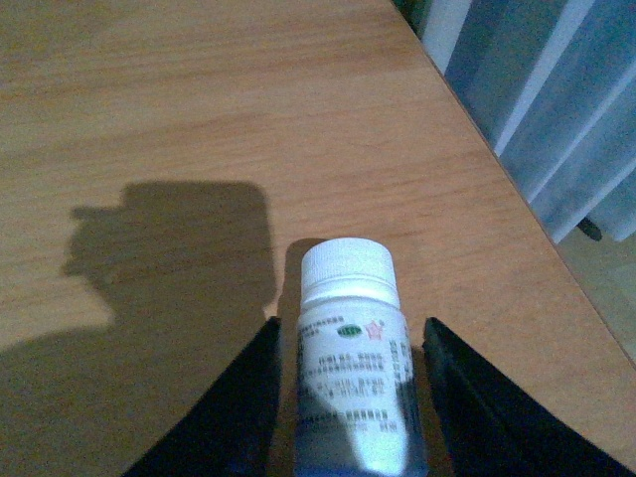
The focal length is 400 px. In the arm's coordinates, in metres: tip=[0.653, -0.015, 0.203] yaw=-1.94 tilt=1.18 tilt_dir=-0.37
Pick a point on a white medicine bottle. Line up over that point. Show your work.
White medicine bottle: at (350, 348)
Going straight down, the gripper lands at: (349, 331)
Offset right in the picture: about -0.001 m
Offset up in the picture: about -0.008 m
Picture right, in the arm's axes = (cos(yaw), sin(yaw)) = (cos(-1.94), sin(-1.94)) = (-0.361, -0.933)
Picture up, in the arm's axes = (-sin(yaw), cos(yaw)) = (0.933, -0.361)
Move = offset right * picture right + offset up * picture up = -0.001 * (-0.361, -0.933) + (-0.008) * (0.933, -0.361) = (-0.007, 0.004) m
New position = tip + move = (0.653, -0.015) + (-0.007, 0.004) = (0.646, -0.011) m
Distance to move = sqrt((-0.007)^2 + 0.004^2) = 0.008 m
Lined up already (within 0.02 m)? 0.008 < 0.02, so yes
